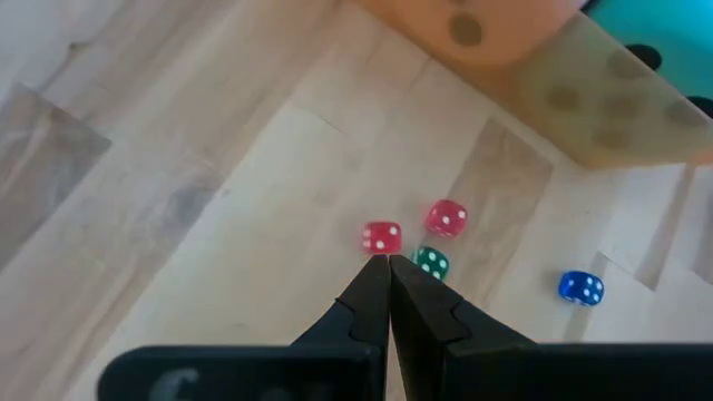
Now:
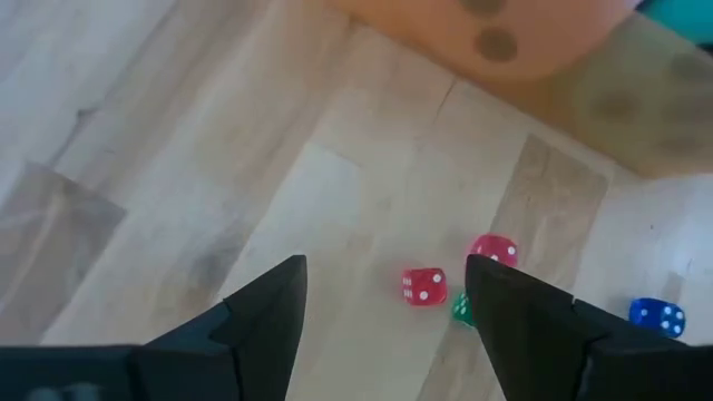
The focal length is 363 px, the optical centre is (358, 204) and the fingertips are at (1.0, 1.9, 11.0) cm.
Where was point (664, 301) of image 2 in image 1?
[590, 274]
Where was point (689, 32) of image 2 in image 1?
[621, 34]
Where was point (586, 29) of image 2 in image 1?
[540, 22]
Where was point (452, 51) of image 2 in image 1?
[427, 32]
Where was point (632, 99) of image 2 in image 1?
[576, 92]
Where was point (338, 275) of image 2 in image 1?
[304, 222]
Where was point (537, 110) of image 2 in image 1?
[498, 96]
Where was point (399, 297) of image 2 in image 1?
[358, 245]
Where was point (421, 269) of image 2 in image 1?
[380, 222]
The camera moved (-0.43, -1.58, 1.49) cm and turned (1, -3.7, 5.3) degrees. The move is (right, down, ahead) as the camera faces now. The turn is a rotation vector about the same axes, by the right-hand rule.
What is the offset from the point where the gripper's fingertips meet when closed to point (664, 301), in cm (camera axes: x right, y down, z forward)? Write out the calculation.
In image 1: (590, 274)
Lens distortion: small
Corrected for the turn = (590, 274) rotated by (-1, 3.7, -5.3) degrees = (631, 260)
Parallax in y = 260 - 301 = -41 px
Pixels from centre = 260 - 204 = 56 px
Depth = (focal length * move down - pixels from centre * move ahead) / parallax = (363 * (-1.58) - 56 * 1.49) / (-41) = (-573.54 - 83.44) / (-41) = -656.98 / (-41) = 16.0 cm
Right of the camera ≈ 13.7 cm
Down from the camera ≈ 4.4 cm
From the fingertips = (right, down, depth) - fingertips = (13.7, 4.4, 16.0) - (1.0, 1.9, 11.0) = (12.7, 2.5, 5.0) cm
Between the fingers? no
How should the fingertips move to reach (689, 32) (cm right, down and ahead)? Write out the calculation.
In image 1: (621, 34)
Lens distortion: small
Corrected for the turn = (621, 34) rotated by (-1, 3.7, -5.3) degrees = (638, 8)
Parallax in x = 638 - 689 = -51 px
Pixels from centre = 638 - 358 = 280 px
Depth = (focal length * move right - pixels from centre * move ahead) / parallax = (363 * (-0.43) - 280 * 1.49) / (-51) = (-156.09 - 417.2) / (-51) = -573.29 / (-51) = 11.2 cm
Right of the camera = (x - centre x) * depth / focal length = (689 - 358) * 11.2 / 363 = 10.2 cm
Down from the camera = (y - centre y) * depth / focal length = (32 - 204) * 11.2 / 363 = -5.3 cm
From the fingertips = (right, down, depth) - fingertips = (10.2, -5.3, 11.2) - (1.0, 1.9, 11.0) = (9.2, -7.2, 0.2) cm
Between the fingers? no
